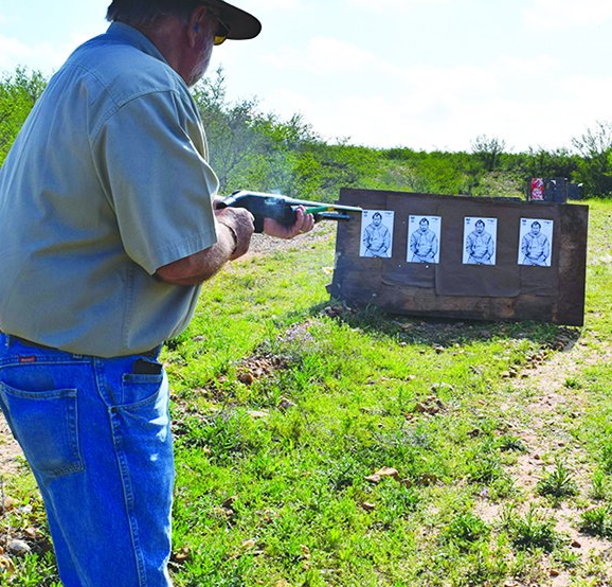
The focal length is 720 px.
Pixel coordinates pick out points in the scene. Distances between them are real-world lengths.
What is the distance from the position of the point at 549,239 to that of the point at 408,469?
15.0 ft

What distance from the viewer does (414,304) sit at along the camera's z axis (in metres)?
7.70

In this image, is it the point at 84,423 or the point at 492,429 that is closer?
the point at 84,423

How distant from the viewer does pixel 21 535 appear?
3.25 meters

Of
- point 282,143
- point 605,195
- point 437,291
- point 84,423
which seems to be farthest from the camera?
point 605,195

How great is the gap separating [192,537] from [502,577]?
54.0 inches

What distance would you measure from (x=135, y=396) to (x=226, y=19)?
1118 millimetres

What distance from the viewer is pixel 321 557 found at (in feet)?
10.6

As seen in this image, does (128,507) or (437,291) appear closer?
(128,507)

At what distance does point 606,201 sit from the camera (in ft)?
91.4

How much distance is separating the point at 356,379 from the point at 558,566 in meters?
2.61

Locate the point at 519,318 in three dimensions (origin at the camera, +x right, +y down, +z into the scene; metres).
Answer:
(2.29, 0.27, 7.72)

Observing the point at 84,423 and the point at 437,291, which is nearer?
the point at 84,423

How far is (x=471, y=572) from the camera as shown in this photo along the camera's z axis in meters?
3.12

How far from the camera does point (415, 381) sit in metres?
5.62

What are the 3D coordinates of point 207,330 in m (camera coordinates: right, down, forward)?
(-0.94, 0.35, 6.88)

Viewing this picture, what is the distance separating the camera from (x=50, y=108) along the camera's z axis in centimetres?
175

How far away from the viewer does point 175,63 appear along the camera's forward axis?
1.97 meters

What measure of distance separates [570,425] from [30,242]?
4102mm

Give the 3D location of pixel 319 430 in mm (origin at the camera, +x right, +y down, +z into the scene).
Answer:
(83, 860, 4531)

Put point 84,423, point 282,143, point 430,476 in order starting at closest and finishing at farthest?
point 84,423
point 430,476
point 282,143

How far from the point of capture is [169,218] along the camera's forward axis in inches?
65.7

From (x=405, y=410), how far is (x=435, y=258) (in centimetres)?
319
